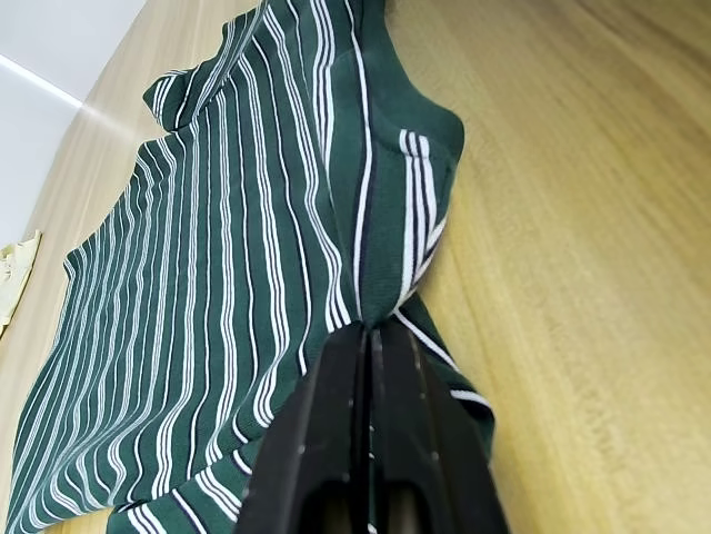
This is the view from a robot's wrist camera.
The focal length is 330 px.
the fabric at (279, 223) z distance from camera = 6.6 in
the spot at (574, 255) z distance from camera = 3.7 in
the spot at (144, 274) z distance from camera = 10.6 in
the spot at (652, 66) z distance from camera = 3.7 in
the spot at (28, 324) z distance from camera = 17.8 in
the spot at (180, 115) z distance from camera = 11.7 in
